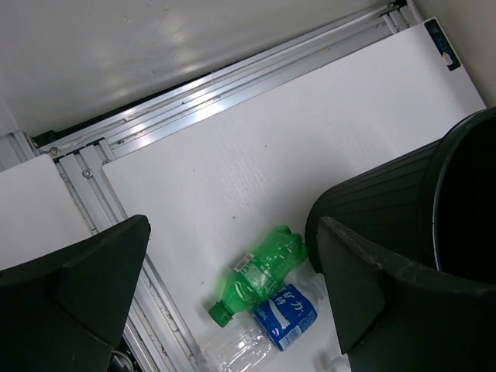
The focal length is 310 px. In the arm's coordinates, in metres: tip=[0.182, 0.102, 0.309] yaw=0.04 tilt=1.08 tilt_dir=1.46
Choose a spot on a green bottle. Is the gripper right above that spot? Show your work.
Green bottle: at (260, 275)
Where the gripper would land: (184, 235)
Error right in the picture ≈ 0.095 m
Error up in the picture ≈ -0.052 m
Picture right, in the arm's axes = (cos(yaw), sin(yaw)) = (cos(0.04), sin(0.04)) = (0.999, 0.040)
Picture up, in the arm's axes = (-sin(yaw), cos(yaw)) = (-0.040, 0.999)
Move = error right · picture right + error up · picture up = 0.095 · (0.999, 0.040) + (-0.052) · (-0.040, 0.999) = (0.097, -0.048) m
New position = tip + move = (0.182, 0.102) + (0.097, -0.048) = (0.279, 0.054) m
Distance to move = √(0.097² + (-0.048)²) = 0.108 m
Lined up (within 0.02 m)? 0.108 ≥ 0.02, so no
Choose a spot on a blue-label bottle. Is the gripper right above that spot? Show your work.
Blue-label bottle: at (287, 314)
Where the gripper would land: (184, 235)
Error right in the picture ≈ 0.132 m
Error up in the picture ≈ -0.102 m
Picture right, in the arm's axes = (cos(yaw), sin(yaw)) = (cos(0.04), sin(0.04)) = (0.999, 0.040)
Picture up, in the arm's axes = (-sin(yaw), cos(yaw)) = (-0.040, 0.999)
Move = error right · picture right + error up · picture up = 0.132 · (0.999, 0.040) + (-0.102) · (-0.040, 0.999) = (0.136, -0.097) m
New position = tip + move = (0.182, 0.102) + (0.136, -0.097) = (0.318, 0.005) m
Distance to move = √(0.136² + (-0.097)²) = 0.167 m
Lined up (within 0.02 m)? 0.167 ≥ 0.02, so no
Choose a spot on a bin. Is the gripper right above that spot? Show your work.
Bin: at (411, 201)
Where the gripper would land: (184, 235)
Error right in the picture ≈ 0.166 m
Error up in the picture ≈ 0.024 m
Picture right, in the arm's axes = (cos(yaw), sin(yaw)) = (cos(0.04), sin(0.04)) = (0.999, 0.040)
Picture up, in the arm's axes = (-sin(yaw), cos(yaw)) = (-0.040, 0.999)
Move = error right · picture right + error up · picture up = 0.166 · (0.999, 0.040) + 0.024 · (-0.040, 0.999) = (0.165, 0.031) m
New position = tip + move = (0.182, 0.102) + (0.165, 0.031) = (0.347, 0.133) m
Distance to move = √(0.165² + 0.031²) = 0.168 m
Lined up (within 0.02 m)? 0.168 ≥ 0.02, so no
